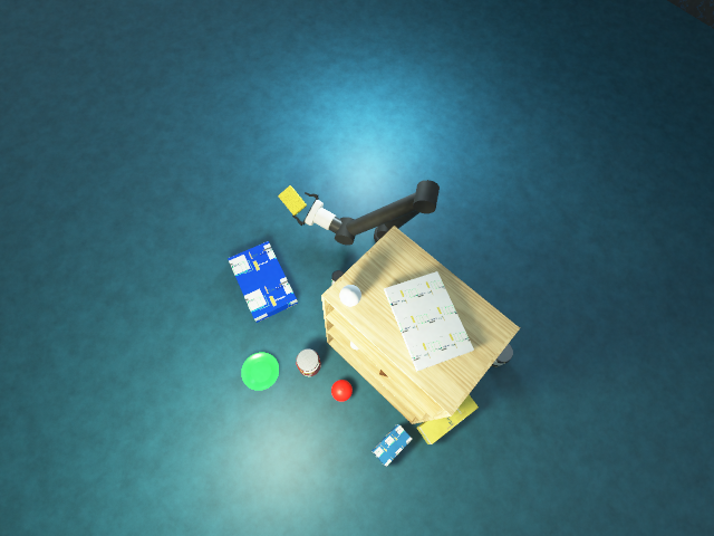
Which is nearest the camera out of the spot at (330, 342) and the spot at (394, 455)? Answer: the spot at (394, 455)
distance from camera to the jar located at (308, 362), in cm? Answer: 143 centimetres
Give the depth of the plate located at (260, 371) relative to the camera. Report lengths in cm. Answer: 152 centimetres
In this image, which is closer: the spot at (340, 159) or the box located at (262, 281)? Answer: the box located at (262, 281)
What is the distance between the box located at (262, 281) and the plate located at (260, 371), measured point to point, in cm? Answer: 35 centimetres
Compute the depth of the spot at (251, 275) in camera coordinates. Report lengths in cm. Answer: 162 centimetres
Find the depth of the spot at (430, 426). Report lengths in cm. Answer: 141 centimetres
